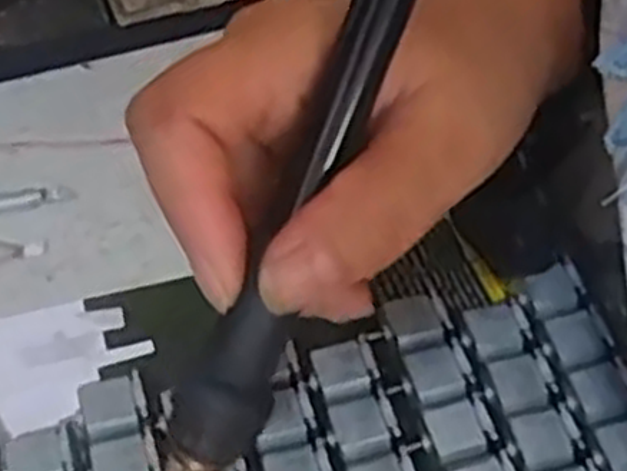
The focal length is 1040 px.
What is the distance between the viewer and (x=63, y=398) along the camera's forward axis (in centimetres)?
32.4

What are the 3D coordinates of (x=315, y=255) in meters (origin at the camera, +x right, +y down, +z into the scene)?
(0.000, 0.004, 0.218)

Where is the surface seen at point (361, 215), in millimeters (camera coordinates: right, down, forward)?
(10, -4, 219)

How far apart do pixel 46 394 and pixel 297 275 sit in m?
0.14

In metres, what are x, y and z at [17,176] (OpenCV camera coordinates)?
(-0.108, -0.022, 0.380)

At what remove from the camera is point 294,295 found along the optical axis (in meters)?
0.22

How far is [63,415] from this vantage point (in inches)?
12.64

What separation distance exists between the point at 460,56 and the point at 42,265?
18.2cm

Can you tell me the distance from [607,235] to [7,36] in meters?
0.25

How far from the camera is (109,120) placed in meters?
0.41

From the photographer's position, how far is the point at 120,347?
13.32 inches

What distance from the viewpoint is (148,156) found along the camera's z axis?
0.22m

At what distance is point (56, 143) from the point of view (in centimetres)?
39.6

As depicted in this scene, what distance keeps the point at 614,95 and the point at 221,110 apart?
0.10 meters

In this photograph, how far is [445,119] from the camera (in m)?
0.23

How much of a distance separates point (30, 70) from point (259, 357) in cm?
22.9

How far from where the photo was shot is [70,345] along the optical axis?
1.111 ft
